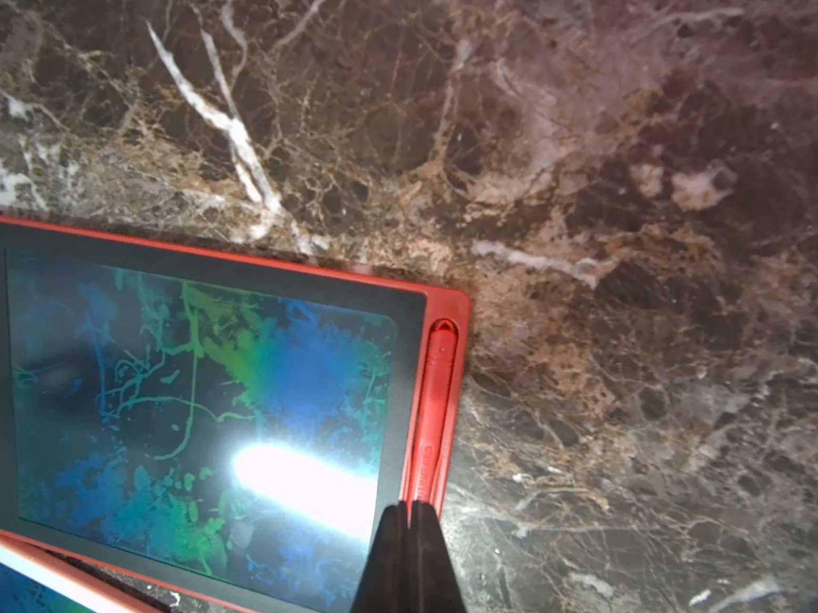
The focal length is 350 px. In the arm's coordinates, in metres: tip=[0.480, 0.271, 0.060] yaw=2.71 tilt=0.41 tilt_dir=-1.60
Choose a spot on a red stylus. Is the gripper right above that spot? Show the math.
Red stylus: pixel (437, 376)
Where the gripper would land: (421, 459)
Gap right in the picture ≈ 0.005 m
Gap up in the picture ≈ 0.029 m
Picture right, in the arm's axes = (cos(yaw), sin(yaw)) = (cos(2.71), sin(2.71)) = (-0.908, 0.418)
Picture up, in the arm's axes = (-sin(yaw), cos(yaw)) = (-0.418, -0.908)
Move = gap right × picture right + gap up × picture up = 0.005 × (-0.908, 0.418) + 0.029 × (-0.418, -0.908) = (-0.017, -0.024) m
Target = tip + move = (0.480, 0.271) + (-0.017, -0.024) = (0.463, 0.247) m
Distance to move = √((-0.017)² + (-0.024)²) = 0.029 m
Lined up (within 0.02 m)? 0.029 ≥ 0.02, so no
